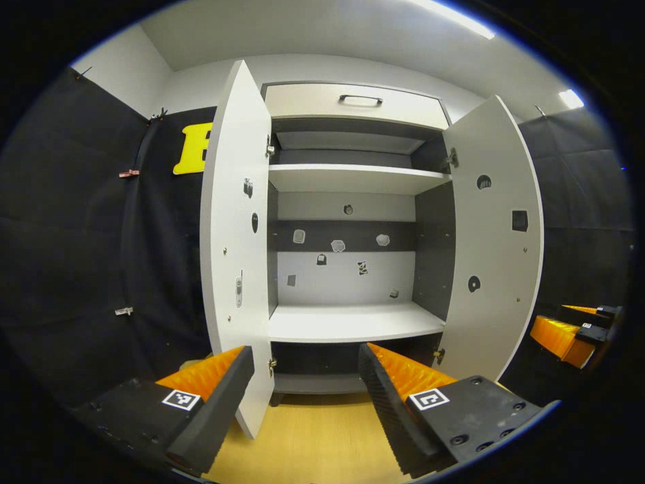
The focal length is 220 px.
Prompt: From where this photo was taken, how far away is the shoe cabinet near (346, 202)?
Response: 75.9 centimeters.

Prompt: I'd like the distance from the camera to the spot at (300, 159).
Response: 72.7 centimeters.

Prompt: please estimate depth for the spot at (265, 193)
Response: 45.3 centimeters.

Prompt: i need the depth for the spot at (459, 133)
Response: 40.0 centimeters.

Prompt: Could you figure out which of the spot at (397, 211) and the spot at (340, 346) is farther away?
Response: The spot at (397, 211).

Prompt: Give the depth of the spot at (341, 409) relative to the camera.
Response: 49.7 centimeters.

Prompt: From this vantage point, how far off is the spot at (307, 216)?
Response: 75.1 centimeters.

